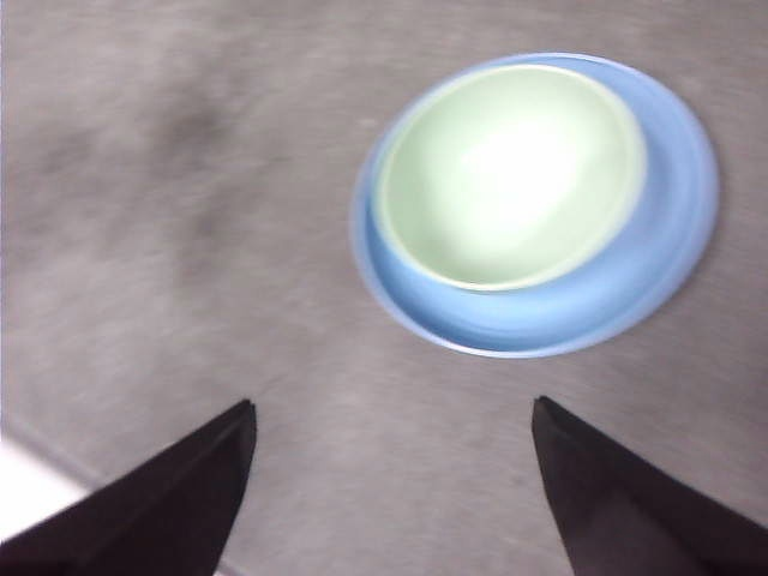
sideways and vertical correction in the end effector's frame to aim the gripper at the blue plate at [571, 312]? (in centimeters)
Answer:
right 9.9 cm and down 5.1 cm
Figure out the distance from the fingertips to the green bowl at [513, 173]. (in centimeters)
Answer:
roughly 25.5 cm
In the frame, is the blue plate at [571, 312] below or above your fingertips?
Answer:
above
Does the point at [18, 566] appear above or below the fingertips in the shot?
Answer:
below
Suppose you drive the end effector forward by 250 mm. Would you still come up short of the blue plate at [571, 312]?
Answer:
no
